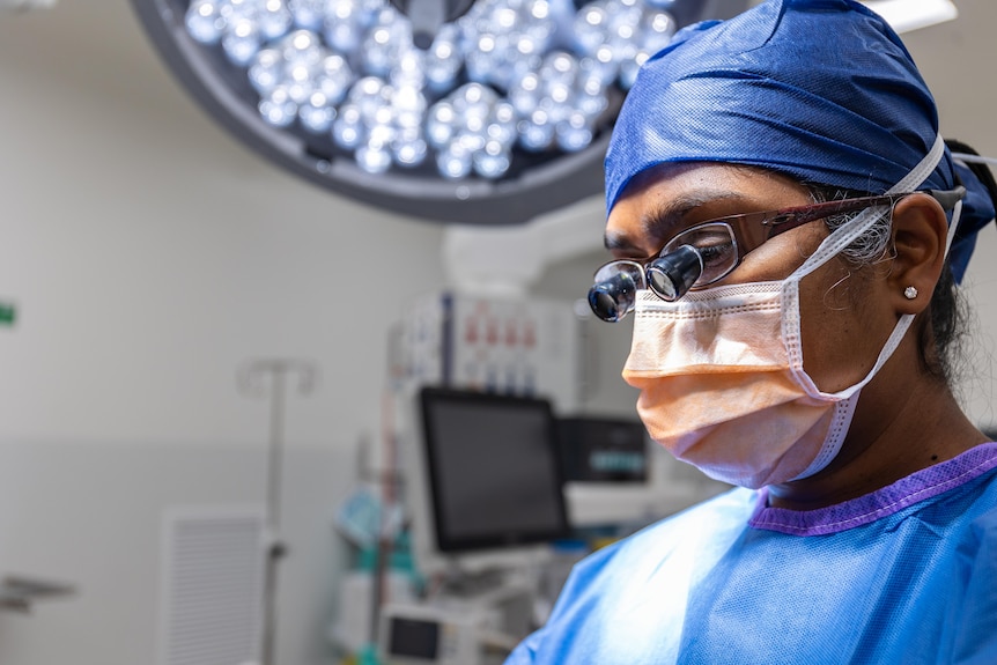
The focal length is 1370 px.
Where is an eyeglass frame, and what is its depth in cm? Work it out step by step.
Position in the image: (784, 223)
Edges: (593, 275), (965, 189)
Apparent span = √((965 − 593)² + (275 − 189)²) = 382 px
Physical span ≈ 17.4 cm
Distance from the camera = focal length × physical span / apparent span = 1370 × 17.4 / 382 = 62.4 cm
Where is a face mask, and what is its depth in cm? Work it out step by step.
Position in the image: (748, 371)
Edges: (669, 448), (943, 149)
Apparent span = √((943 − 669)² + (448 − 149)²) = 406 px
Physical span ≈ 18.8 cm
Distance from the camera = focal length × physical span / apparent span = 1370 × 18.8 / 406 = 63.4 cm
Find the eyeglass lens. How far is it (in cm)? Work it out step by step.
Position in the image: (615, 289)
Edges: (599, 317), (633, 261)
Apparent span = √((633 − 599)² + (317 − 261)²) = 66 px
Physical span ≈ 3.1 cm
Distance from the camera = focal length × physical span / apparent span = 1370 × 3.1 / 66 = 64.3 cm
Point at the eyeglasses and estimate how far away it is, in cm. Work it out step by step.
Position in the image: (717, 250)
Edges: (589, 295), (960, 187)
Apparent span = √((960 − 589)² + (295 − 187)²) = 386 px
Physical span ≈ 17.8 cm
Distance from the camera = focal length × physical span / apparent span = 1370 × 17.8 / 386 = 63.2 cm
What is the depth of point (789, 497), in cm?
68.5
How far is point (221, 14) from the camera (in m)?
0.759
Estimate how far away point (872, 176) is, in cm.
62.8
